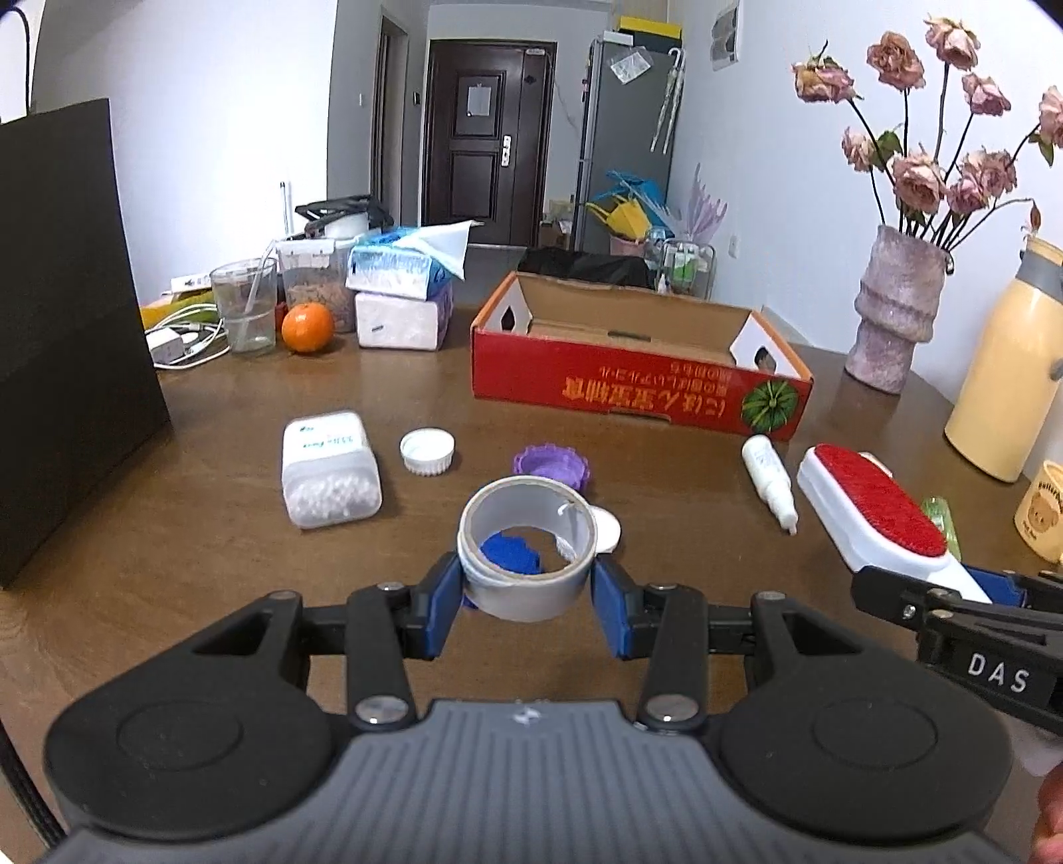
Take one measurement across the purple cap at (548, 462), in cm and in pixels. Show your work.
Real size ≈ 5.4 cm
Endpoints: (518, 454), (589, 474)
Size in the image = √((589 - 518)² + (474 - 454)²) = 74 px
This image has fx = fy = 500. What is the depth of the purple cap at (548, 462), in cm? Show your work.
Distance from the camera = focal length · real size / size in the image = 500 · 5.4 / 74 = 36.5 cm
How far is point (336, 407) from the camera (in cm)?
44.5
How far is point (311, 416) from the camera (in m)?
0.429
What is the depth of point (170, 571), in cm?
25.8
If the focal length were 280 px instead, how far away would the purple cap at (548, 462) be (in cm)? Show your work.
Distance from the camera = focal length · real size / size in the image = 280 · 5.4 / 74 = 20.4 cm
